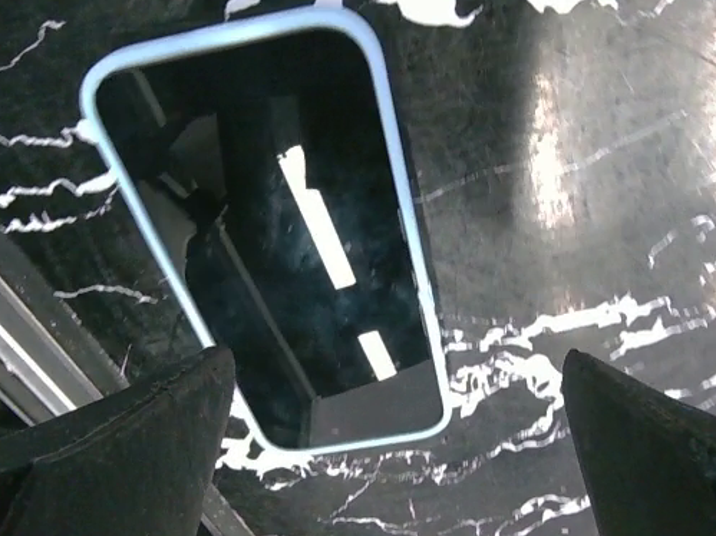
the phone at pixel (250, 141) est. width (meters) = 0.083
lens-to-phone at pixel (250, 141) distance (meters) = 0.155
